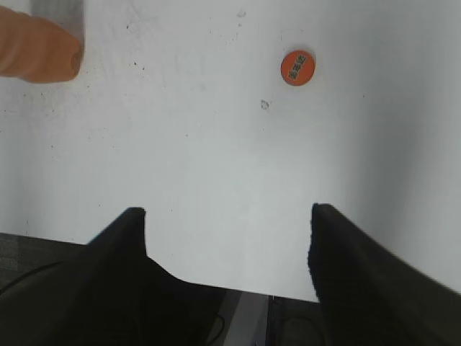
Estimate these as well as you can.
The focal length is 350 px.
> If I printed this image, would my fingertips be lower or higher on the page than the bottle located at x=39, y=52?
Lower.
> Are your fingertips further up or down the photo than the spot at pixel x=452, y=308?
Up.
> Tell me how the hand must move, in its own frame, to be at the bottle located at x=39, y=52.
Left: 15.8 centimetres, up: 3.1 centimetres and forward: 22.1 centimetres.
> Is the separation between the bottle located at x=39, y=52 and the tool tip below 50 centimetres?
Yep.
